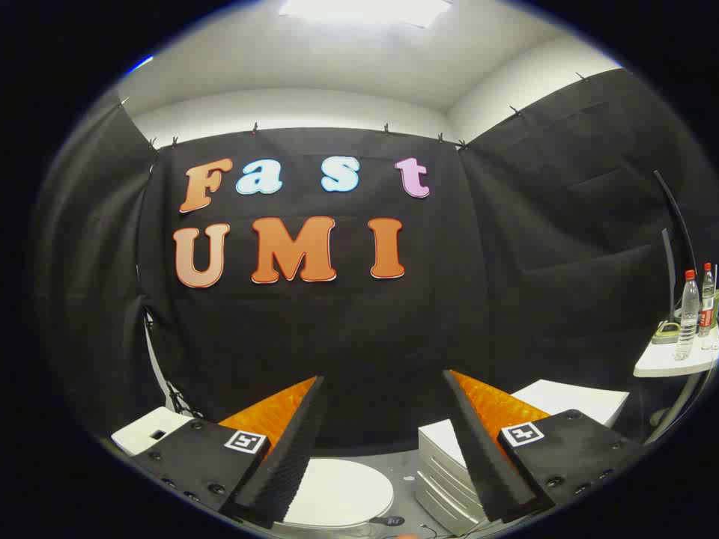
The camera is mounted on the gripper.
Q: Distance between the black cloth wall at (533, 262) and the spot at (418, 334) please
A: Roughly 704 mm
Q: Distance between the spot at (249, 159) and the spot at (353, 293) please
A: Roughly 1002 mm
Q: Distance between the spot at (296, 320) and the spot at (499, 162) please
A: Roughly 1440 mm
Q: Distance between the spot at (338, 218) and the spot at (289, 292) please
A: Roughly 463 mm
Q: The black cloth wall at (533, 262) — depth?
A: Roughly 933 mm
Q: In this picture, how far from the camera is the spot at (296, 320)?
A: Roughly 1080 mm
